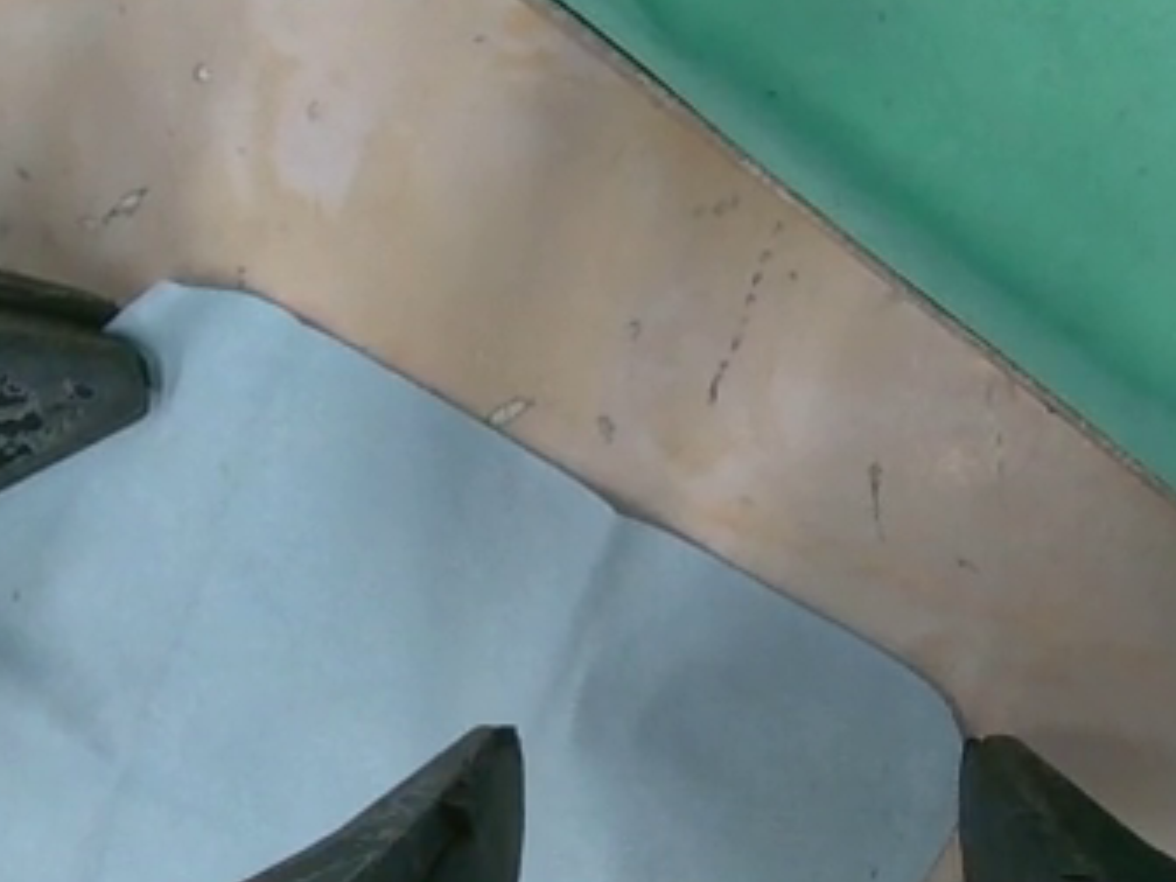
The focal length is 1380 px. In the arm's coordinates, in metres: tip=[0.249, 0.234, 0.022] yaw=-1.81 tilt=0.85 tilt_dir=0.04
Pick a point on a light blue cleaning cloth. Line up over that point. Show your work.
Light blue cleaning cloth: pixel (183, 649)
Where the gripper would land: (771, 751)
Offset right in the image ≈ -0.082 m
Offset up in the image ≈ 0.009 m
Image right, in the arm's axes = (cos(yaw), sin(yaw)) = (cos(-1.81), sin(-1.81)) = (-0.237, -0.972)
Image up, in the arm's axes = (-sin(yaw), cos(yaw)) = (0.972, -0.237)
Move = offset right × image right + offset up × image up = -0.082 × (-0.237, -0.972) + 0.009 × (0.972, -0.237) = (0.028, 0.078) m
New position = tip + move = (0.249, 0.234) + (0.028, 0.078) = (0.277, 0.312) m
Length of the move = √(0.028² + 0.078²) = 0.083 m
Already lined up (within 0.02 m)? 0.083 ≥ 0.02, so no
